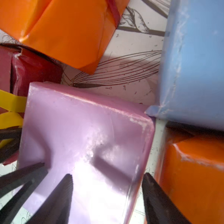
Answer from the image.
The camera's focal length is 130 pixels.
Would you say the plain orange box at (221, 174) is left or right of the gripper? right
